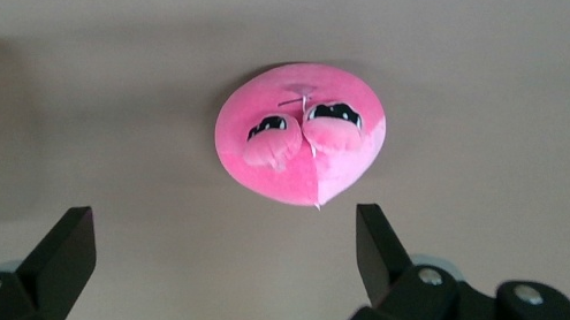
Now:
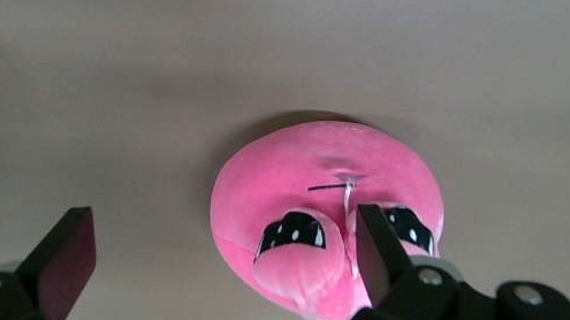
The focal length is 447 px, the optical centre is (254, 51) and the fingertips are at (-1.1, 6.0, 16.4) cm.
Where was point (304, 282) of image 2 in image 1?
[273, 149]
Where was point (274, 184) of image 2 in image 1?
[254, 106]
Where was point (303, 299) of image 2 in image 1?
[274, 160]
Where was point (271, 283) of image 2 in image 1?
[254, 158]
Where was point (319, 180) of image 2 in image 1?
[285, 97]
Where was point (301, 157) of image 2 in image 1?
[272, 86]
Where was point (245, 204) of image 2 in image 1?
[236, 123]
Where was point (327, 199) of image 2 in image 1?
[290, 108]
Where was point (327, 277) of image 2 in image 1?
[288, 145]
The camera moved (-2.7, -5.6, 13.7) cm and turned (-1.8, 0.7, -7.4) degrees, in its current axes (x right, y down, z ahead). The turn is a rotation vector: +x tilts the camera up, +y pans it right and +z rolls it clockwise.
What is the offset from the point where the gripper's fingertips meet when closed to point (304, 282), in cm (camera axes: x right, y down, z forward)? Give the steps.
Same point in image 1: (273, 149)
Lens distortion: small
Without the rotation = (273, 149) rotated by (1.8, -0.7, 7.4) degrees = (256, 136)
Disparity in y = 136 - 282 = -146 px
Pixels from centre = 136 - 51 = 85 px
Depth = (focal length * move down - pixels from centre * move ahead) / disparity = (447 * (-5.6) - 85 * 13.7) / (-146) = (-2503.2 - 1164.5) / (-146) = -3667.7 / (-146) = 25.1 cm
Right of the camera = (x - centre x) * depth / focal length = (304 - 254) * 25.1 / 447 = 2.8 cm
Down from the camera = (y - centre y) * depth / focal length = (282 - 51) * 25.1 / 447 = 13.0 cm
From the fingertips = (right, down, depth) - fingertips = (2.8, 13.0, 25.1) - (-1.1, 6.0, 16.4) = (3.9, 7.0, 8.7) cm
Between the fingers? no
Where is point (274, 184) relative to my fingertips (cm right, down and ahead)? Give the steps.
Same point in image 1: (254, 106)
Lens distortion: small
Without the rotation = (254, 106) rotated by (1.8, -0.7, 7.4) degrees = (242, 91)
Disparity in y = 91 - 184 = -93 px
Pixels from centre = 91 - 51 = 40 px
Depth = (focal length * move down - pixels from centre * move ahead) / disparity = (447 * (-5.6) - 40 * 13.7) / (-93) = (-2503.2 - 548) / (-93) = -3051.2 / (-93) = 32.8 cm
Right of the camera = (x - centre x) * depth / focal length = (274 - 254) * 32.8 / 447 = 1.5 cm
Down from the camera = (y - centre y) * depth / focal length = (184 - 51) * 32.8 / 447 = 9.8 cm
From the fingertips = (right, down, depth) - fingertips = (1.5, 9.8, 32.8) - (-1.1, 6.0, 16.4) = (2.6, 3.8, 16.4) cm
Between the fingers? no
